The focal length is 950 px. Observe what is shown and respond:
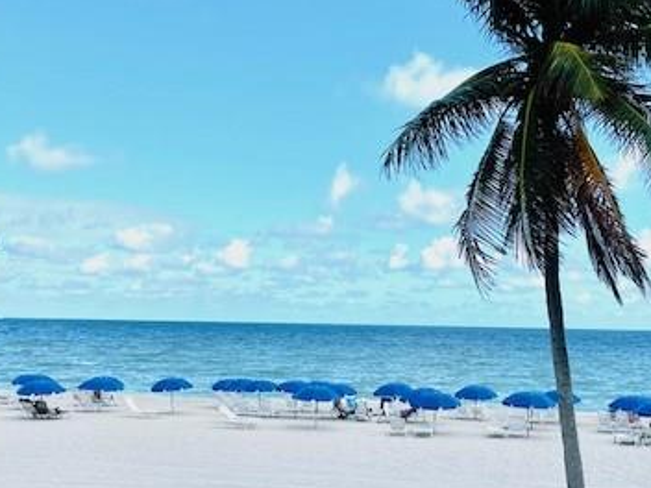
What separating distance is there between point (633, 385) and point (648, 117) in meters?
59.4

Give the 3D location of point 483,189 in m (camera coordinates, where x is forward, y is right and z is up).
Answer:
(9.44, 1.58, 0.54)

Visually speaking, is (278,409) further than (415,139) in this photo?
Yes

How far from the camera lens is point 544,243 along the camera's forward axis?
353 inches

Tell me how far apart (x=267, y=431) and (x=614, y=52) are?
18.5m

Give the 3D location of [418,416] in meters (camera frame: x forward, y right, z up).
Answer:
(29.53, 2.91, -5.39)

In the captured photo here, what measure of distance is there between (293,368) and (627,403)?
52697 mm

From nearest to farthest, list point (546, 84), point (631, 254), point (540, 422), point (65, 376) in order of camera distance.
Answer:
1. point (546, 84)
2. point (631, 254)
3. point (540, 422)
4. point (65, 376)

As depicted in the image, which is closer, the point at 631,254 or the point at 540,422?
the point at 631,254

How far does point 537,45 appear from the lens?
30.0ft

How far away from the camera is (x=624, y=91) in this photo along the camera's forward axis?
9.08 m

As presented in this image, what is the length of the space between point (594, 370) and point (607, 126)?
2884 inches

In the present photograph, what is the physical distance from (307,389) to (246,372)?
43531 millimetres

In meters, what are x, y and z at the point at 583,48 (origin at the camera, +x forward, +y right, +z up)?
(8.80, 2.40, 1.81)

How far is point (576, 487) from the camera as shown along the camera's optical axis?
912cm

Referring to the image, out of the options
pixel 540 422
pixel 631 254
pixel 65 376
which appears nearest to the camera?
pixel 631 254

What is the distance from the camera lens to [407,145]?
9.93 meters

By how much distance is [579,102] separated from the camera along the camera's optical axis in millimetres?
9212

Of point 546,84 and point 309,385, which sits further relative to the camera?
point 309,385

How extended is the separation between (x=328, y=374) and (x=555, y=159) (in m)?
63.3

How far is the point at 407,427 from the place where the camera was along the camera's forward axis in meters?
26.7

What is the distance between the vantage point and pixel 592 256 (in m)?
9.99

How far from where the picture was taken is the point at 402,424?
25.6 metres
